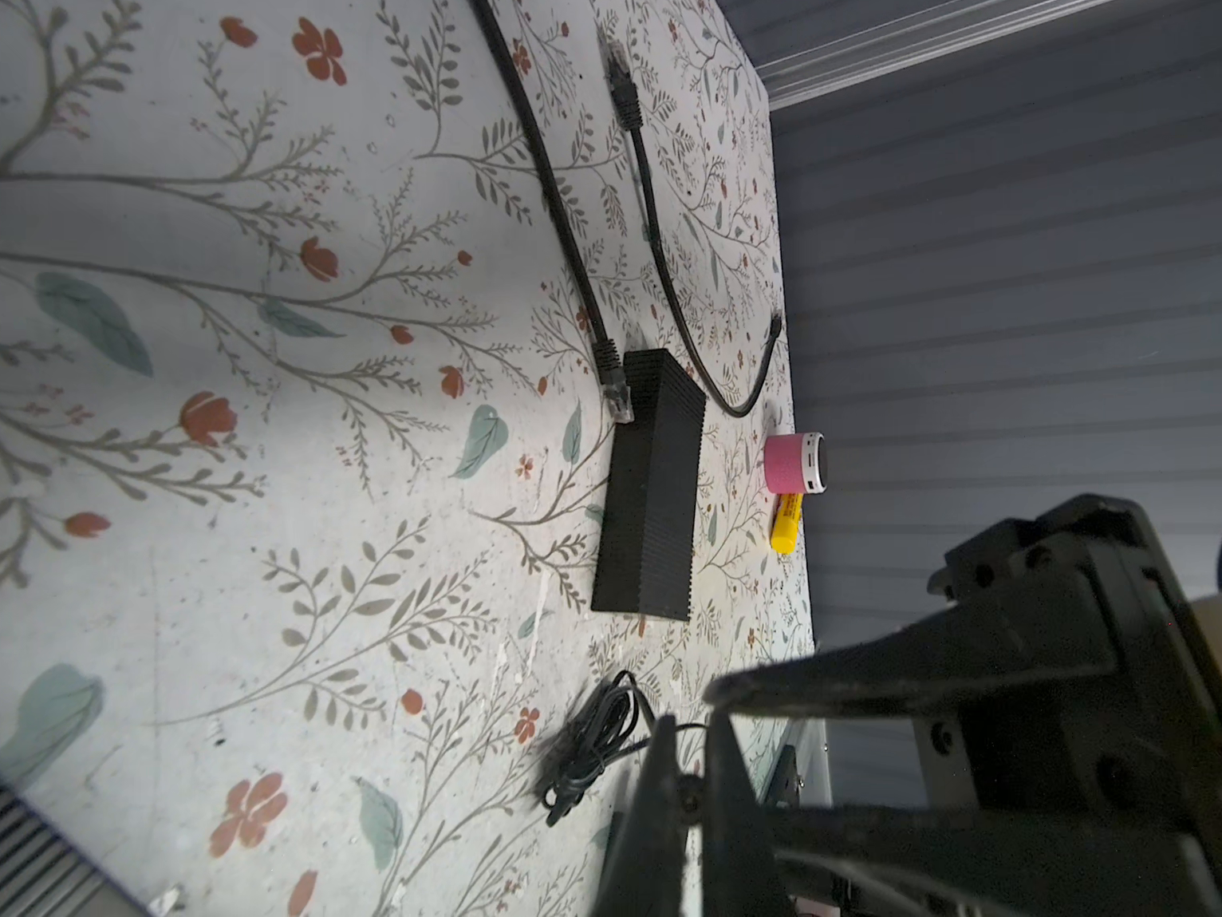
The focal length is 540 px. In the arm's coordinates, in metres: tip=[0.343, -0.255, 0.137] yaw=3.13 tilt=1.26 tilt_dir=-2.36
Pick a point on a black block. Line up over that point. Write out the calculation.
Black block: pixel (655, 456)
Spot straight below the gripper: (269, 703)
Gap right in the picture ≈ 0.159 m
Gap up in the picture ≈ 0.095 m
Picture right, in the arm's axes = (cos(yaw), sin(yaw)) = (cos(3.13), sin(3.13)) = (-1.000, 0.012)
Picture up, in the arm's axes = (-sin(yaw), cos(yaw)) = (-0.012, -1.000)
Move = gap right · picture right + gap up · picture up = 0.159 · (-1.000, 0.012) + 0.095 · (-0.012, -1.000) = (-0.160, -0.093) m
Target = tip + move = (0.343, -0.255) + (-0.160, -0.093) = (0.183, -0.348) m
Distance to move = √((-0.160)² + (-0.093)²) = 0.185 m
Lined up before moving (within 0.02 m)? 0.185 ≥ 0.02, so no
